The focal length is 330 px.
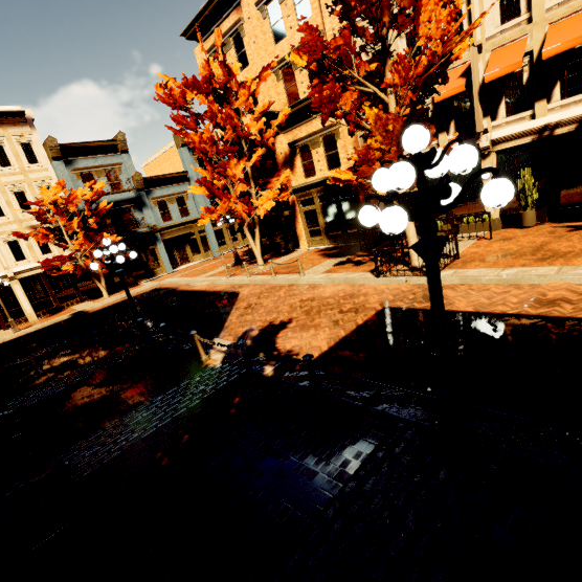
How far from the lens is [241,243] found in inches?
1369

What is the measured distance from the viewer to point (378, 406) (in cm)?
523

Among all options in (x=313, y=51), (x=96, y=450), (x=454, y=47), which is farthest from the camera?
(x=454, y=47)

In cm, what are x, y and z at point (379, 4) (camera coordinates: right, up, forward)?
(219, 712, 877)

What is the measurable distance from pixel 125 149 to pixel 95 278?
10.7 metres

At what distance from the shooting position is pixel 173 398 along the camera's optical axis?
7.12m

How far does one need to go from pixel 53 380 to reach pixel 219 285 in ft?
32.3

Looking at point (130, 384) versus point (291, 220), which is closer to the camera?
point (130, 384)

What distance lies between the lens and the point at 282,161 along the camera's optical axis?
68.7 ft

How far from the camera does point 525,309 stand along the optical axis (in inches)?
292

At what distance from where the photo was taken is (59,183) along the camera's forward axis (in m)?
21.3

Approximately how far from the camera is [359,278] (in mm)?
12346

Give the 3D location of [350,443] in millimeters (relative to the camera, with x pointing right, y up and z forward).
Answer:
(826, -2152, 4646)

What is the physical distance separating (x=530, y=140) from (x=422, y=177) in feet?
43.0

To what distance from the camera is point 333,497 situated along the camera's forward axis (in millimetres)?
3844

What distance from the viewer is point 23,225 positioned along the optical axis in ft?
74.6

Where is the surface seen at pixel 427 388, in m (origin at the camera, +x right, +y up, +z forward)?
(2.17, -1.57, 5.35)

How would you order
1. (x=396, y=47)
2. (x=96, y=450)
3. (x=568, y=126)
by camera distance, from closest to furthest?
(x=96, y=450) < (x=568, y=126) < (x=396, y=47)

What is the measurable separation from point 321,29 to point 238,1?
6.06m

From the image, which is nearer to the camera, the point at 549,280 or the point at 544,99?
the point at 549,280

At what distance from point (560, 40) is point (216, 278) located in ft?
56.9

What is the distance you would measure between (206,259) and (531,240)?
2593cm

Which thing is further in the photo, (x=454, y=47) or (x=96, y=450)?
(x=454, y=47)
